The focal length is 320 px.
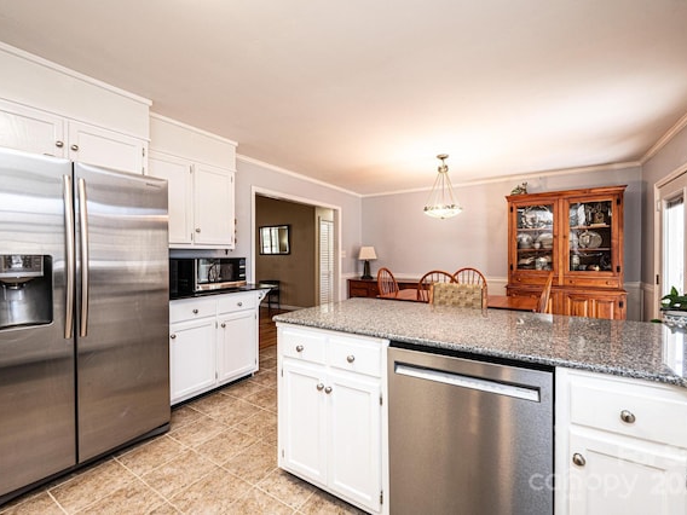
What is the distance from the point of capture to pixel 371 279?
5.63 meters

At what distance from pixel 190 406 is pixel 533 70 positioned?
11.7ft

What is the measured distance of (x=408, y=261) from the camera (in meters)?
5.76

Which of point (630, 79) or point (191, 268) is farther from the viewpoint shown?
point (191, 268)

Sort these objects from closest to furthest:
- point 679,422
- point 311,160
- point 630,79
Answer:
1. point 679,422
2. point 630,79
3. point 311,160

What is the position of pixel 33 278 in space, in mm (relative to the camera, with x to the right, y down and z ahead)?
(-1622, 111, 1763)

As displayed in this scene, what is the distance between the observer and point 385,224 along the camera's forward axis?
19.5 feet

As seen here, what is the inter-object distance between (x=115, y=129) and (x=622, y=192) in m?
5.09

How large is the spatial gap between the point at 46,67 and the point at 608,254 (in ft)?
17.9

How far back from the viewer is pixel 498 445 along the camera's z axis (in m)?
1.20

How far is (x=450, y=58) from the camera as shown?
75.1 inches

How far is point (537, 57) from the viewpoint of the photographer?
1876mm

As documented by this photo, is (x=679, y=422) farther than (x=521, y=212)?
No

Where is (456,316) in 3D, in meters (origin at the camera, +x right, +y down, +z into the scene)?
(0.67, 0.34, 1.87)

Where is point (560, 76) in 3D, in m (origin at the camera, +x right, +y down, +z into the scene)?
(1.43, -1.19, 2.08)

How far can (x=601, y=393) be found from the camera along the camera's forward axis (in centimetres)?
104

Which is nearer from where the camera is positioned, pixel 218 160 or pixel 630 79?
pixel 630 79

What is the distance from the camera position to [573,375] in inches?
42.5

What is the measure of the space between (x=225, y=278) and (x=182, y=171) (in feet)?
3.45

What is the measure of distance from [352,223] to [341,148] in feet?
8.45

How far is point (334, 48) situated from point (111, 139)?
1.68 meters

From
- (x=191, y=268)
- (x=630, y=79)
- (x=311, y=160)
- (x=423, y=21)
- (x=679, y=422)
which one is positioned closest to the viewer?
(x=679, y=422)

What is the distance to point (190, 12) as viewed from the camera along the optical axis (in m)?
1.59
